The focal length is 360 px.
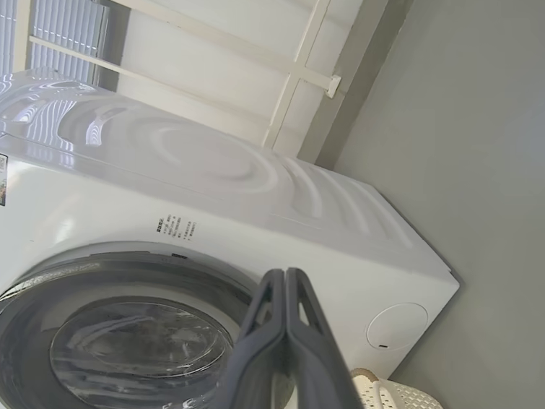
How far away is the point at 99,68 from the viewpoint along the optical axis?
1.04 meters

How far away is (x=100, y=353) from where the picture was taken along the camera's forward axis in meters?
0.56

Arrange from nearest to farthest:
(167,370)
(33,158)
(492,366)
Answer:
(33,158)
(492,366)
(167,370)

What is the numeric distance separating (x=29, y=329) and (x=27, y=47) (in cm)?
78.3

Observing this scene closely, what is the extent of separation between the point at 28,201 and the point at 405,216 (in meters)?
0.68

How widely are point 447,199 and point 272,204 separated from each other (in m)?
0.36

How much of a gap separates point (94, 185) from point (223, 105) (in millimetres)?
804

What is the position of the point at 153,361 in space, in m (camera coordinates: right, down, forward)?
(-0.200, 0.264, 0.575)

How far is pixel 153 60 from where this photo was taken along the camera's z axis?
1065 mm

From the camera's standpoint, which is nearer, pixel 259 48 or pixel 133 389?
pixel 133 389

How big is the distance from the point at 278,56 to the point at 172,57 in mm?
320

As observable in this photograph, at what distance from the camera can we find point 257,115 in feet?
3.85

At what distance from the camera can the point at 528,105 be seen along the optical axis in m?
0.54

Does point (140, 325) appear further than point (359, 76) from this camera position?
No

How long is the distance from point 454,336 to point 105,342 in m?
0.55

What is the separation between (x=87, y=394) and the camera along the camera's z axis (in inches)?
22.19

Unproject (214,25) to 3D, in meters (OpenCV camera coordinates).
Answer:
(-0.170, -0.516, 1.042)

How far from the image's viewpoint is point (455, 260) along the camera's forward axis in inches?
23.16

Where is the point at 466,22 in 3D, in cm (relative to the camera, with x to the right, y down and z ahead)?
(41.2, -38.7, 75.6)

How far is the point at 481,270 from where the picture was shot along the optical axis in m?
0.54

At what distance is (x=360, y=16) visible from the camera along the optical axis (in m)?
1.12

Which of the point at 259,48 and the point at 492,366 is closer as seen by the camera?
the point at 492,366

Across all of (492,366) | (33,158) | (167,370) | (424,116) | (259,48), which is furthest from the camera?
(259,48)
